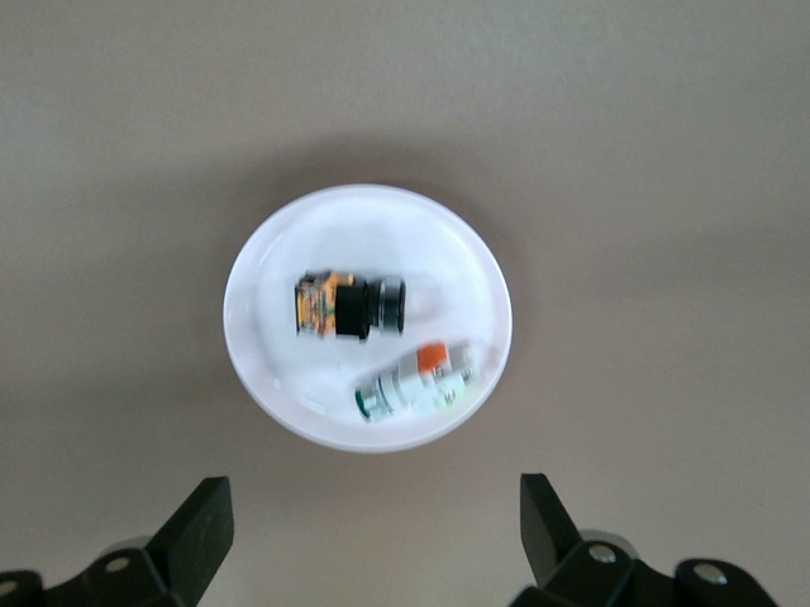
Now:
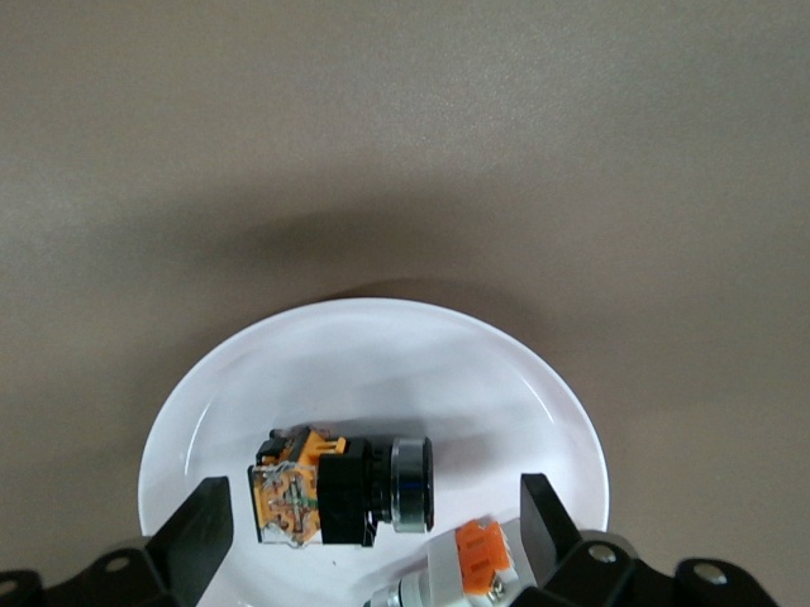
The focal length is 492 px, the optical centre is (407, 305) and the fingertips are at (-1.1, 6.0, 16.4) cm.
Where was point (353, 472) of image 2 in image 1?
[357, 295]
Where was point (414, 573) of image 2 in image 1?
[388, 370]
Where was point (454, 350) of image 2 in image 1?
[426, 228]
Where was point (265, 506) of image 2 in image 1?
[303, 310]
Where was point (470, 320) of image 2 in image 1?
[437, 209]
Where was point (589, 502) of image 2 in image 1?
[499, 332]
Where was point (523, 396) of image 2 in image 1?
[466, 262]
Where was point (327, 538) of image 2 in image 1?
[339, 331]
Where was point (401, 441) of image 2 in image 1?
[387, 282]
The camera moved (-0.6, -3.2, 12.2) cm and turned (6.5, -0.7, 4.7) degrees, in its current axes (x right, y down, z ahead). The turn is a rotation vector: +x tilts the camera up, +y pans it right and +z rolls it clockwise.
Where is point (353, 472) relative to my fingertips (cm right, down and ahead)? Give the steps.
Match in image 1: (357, 295)
Lens distortion: small
With the camera's turn undone = (357, 295) rotated by (-6.5, 0.7, -4.7) degrees = (364, 355)
Parallax in y = 355 - 472 = -117 px
Pixels from centre = 355 - 305 = 50 px
Depth = (focal length * move down - pixels from centre * move ahead) / parallax = (492 * (-3.2) - 50 * 12.2) / (-117) = (-1574.4 - 610) / (-117) = -2184.4 / (-117) = 18.7 cm
Right of the camera = (x - centre x) * depth / focal length = (353 - 407) * 18.7 / 492 = -2.1 cm
Down from the camera = (y - centre y) * depth / focal length = (472 - 305) * 18.7 / 492 = 6.3 cm
From the fingertips = (right, down, depth) - fingertips = (-2.1, 6.3, 18.7) - (-1.1, 6.0, 16.4) = (-1.0, 0.3, 2.3) cm
Would closing now pinch that exact spot? no
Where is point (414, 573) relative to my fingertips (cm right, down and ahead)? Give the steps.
Match in image 1: (388, 370)
Lens distortion: small
With the camera's turn undone = (388, 370) rotated by (-6.5, 0.7, -4.7) degrees = (401, 429)
Parallax in y = 429 - 573 = -144 px
Pixels from centre = 429 - 305 = 124 px
Depth = (focal length * move down - pixels from centre * move ahead) / parallax = (492 * (-3.2) - 124 * 12.2) / (-144) = (-1574.4 - 1512.8) / (-144) = -3087.2 / (-144) = 21.4 cm
Right of the camera = (x - centre x) * depth / focal length = (414 - 407) * 21.4 / 492 = 0.3 cm
Down from the camera = (y - centre y) * depth / focal length = (573 - 305) * 21.4 / 492 = 11.7 cm
From the fingertips = (right, down, depth) - fingertips = (0.3, 11.7, 21.4) - (-1.1, 6.0, 16.4) = (1.4, 5.7, 5.0) cm
Would closing now pinch that exact spot? no
